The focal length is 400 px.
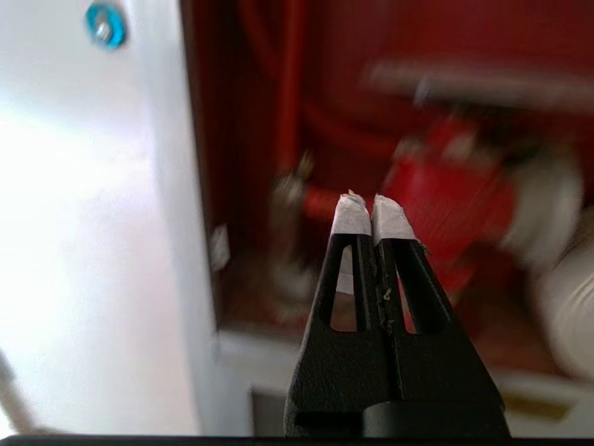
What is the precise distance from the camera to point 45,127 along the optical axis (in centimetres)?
61.2

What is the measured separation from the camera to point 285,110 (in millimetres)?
381

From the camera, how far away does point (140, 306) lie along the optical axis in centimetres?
76.9

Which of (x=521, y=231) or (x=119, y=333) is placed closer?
(x=521, y=231)

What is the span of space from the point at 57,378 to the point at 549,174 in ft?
3.531

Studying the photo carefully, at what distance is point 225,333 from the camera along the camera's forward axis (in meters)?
0.419

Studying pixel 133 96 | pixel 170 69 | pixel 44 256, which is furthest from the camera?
pixel 44 256

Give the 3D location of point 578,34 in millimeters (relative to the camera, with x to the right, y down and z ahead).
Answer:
(253, -169, 338)

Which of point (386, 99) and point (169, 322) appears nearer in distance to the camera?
point (386, 99)

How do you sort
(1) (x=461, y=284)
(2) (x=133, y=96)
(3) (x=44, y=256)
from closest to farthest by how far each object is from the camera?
(1) (x=461, y=284), (2) (x=133, y=96), (3) (x=44, y=256)

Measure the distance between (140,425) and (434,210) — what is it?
3.166 feet

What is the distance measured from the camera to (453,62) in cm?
37.7

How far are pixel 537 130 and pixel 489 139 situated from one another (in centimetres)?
7.5

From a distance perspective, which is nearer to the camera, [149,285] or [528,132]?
[528,132]

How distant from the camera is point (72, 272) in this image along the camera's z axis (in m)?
0.767

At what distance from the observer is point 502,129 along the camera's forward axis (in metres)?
0.364

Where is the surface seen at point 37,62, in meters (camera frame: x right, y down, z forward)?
(-0.336, -0.209, 0.560)

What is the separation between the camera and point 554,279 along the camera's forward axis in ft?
1.213

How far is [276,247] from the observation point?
440 millimetres

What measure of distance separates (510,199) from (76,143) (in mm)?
582

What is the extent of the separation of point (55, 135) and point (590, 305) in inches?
27.53

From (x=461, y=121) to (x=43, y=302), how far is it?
84.5 centimetres

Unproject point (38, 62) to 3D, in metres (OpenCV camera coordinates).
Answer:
(-0.335, -0.209, 0.560)
